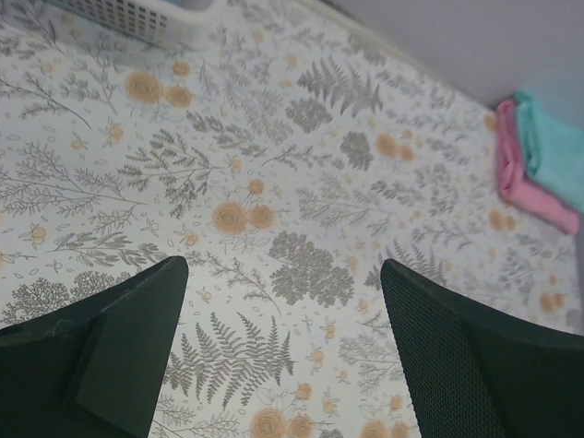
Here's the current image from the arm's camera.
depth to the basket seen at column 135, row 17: 37.2 cm
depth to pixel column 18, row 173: 34.0 cm
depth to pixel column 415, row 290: 10.9 cm
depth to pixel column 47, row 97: 36.7 cm
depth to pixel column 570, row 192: 69.2 cm
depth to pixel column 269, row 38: 51.6 cm
